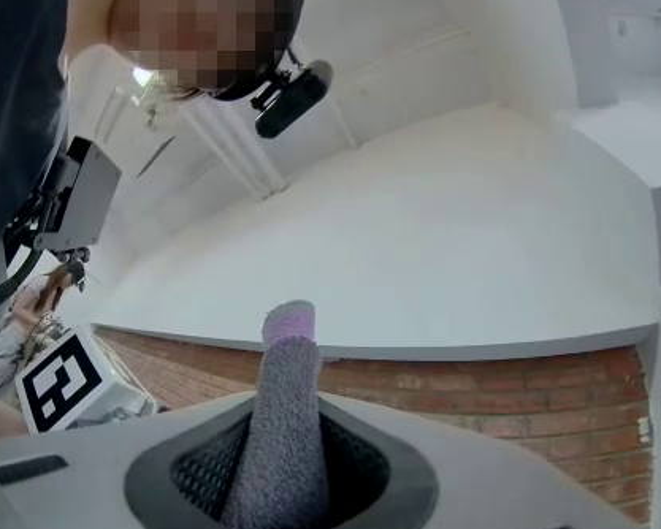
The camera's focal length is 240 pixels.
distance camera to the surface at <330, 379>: 0.78 metres
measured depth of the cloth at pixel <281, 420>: 0.07 metres
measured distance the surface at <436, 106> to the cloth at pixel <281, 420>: 2.07 metres
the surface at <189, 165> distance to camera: 2.27 metres
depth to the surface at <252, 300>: 1.08 metres
